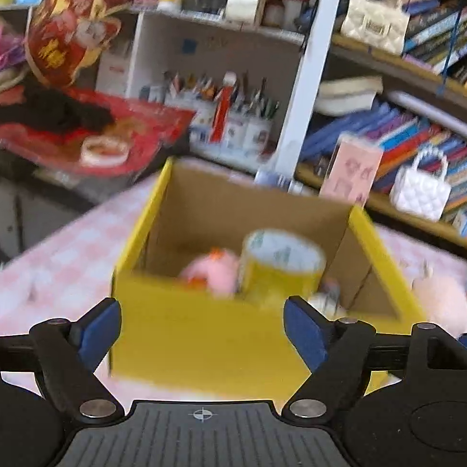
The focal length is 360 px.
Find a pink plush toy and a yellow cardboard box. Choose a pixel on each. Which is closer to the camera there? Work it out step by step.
Pink plush toy: pixel (212, 272), depth ≈ 35.7 cm
Yellow cardboard box: pixel (183, 337), depth ≈ 24.3 cm
Compare the depths: 24.3 < 35.7
Closer: yellow cardboard box
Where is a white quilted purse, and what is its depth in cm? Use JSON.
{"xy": [418, 191], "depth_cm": 63.2}
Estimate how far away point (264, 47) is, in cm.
88.3
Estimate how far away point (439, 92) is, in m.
0.618
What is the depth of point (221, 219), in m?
0.432
